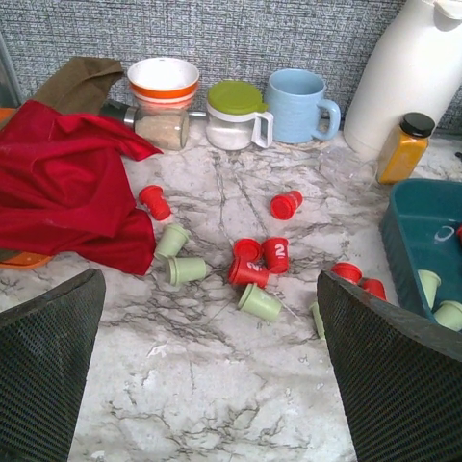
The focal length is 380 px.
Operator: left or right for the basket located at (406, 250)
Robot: right
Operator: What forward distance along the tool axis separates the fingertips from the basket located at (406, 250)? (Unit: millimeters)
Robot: 173
